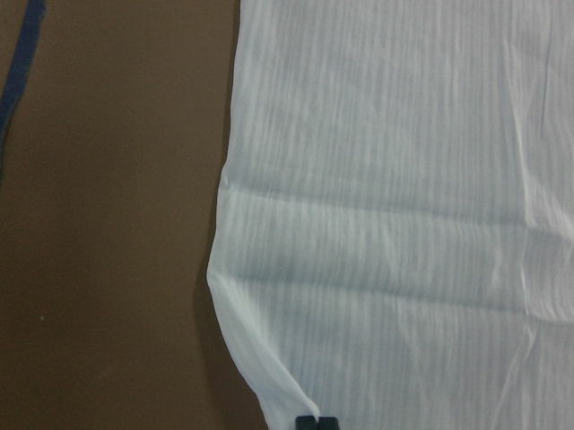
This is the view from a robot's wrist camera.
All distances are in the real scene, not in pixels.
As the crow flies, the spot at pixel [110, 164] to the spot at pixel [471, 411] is 20.3cm.
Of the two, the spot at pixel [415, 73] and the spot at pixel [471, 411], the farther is the spot at pixel [415, 73].
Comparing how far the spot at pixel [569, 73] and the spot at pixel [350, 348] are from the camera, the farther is the spot at pixel [569, 73].
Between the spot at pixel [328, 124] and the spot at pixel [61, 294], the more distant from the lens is the spot at pixel [328, 124].
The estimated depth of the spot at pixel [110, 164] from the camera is 19.9cm.
